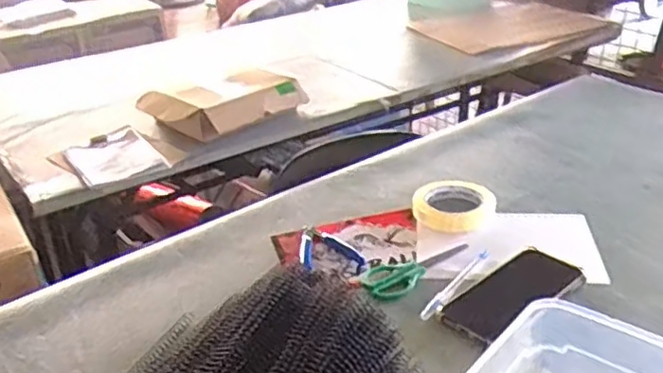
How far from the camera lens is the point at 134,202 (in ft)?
5.075

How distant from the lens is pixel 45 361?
2.326ft

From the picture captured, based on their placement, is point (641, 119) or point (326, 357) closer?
point (326, 357)

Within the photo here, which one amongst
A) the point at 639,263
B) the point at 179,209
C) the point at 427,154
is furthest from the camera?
the point at 179,209

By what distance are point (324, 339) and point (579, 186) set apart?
562 millimetres

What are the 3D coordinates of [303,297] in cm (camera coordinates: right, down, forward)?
(-2.6, 10.5, 62.9)

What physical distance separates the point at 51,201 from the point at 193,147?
13.44 inches

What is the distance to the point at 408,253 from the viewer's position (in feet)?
2.741

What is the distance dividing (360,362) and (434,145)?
598 millimetres

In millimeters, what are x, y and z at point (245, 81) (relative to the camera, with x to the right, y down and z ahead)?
(-209, -256, 1629)

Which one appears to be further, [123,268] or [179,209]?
[179,209]

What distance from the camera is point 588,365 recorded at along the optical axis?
0.613 m

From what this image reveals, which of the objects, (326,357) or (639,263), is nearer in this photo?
(326,357)

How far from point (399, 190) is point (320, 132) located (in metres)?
0.785

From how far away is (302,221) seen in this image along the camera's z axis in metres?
0.908

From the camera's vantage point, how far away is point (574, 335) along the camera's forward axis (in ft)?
2.248

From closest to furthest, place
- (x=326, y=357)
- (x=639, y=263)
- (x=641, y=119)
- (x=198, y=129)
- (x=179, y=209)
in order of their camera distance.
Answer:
(x=326, y=357) → (x=639, y=263) → (x=641, y=119) → (x=198, y=129) → (x=179, y=209)

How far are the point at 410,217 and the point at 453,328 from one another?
9.69 inches

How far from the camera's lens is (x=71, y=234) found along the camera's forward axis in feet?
4.868

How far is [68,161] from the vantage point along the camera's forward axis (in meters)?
1.580

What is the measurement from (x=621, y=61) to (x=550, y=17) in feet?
0.997

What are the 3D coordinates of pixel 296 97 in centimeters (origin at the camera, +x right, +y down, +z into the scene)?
(-8.4, -21.4, 161.1)

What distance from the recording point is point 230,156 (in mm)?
1617
